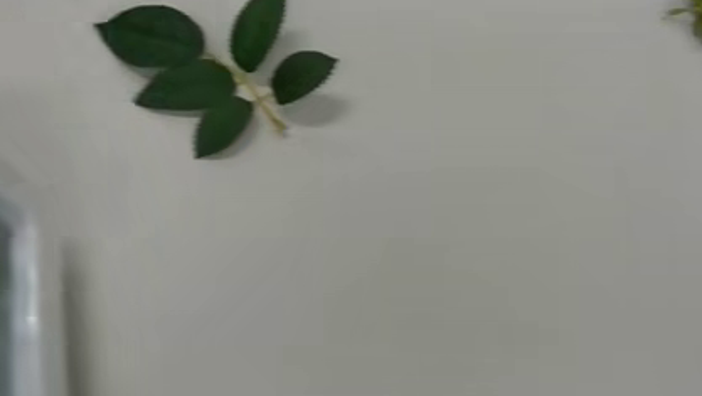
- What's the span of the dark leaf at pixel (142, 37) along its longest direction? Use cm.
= 6.3
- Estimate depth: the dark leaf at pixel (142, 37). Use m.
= 0.403
